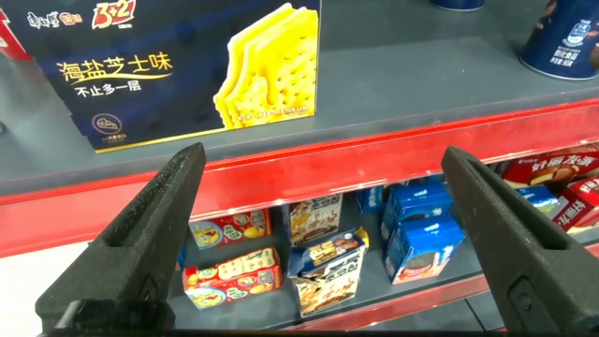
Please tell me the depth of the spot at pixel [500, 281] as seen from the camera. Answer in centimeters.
9.3 cm
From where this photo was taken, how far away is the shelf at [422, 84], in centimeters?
26.1 cm
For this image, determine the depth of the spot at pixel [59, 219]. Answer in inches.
7.5 in
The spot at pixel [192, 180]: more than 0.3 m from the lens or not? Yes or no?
no
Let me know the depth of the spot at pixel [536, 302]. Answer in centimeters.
7.8 cm
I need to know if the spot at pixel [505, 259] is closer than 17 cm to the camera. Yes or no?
yes
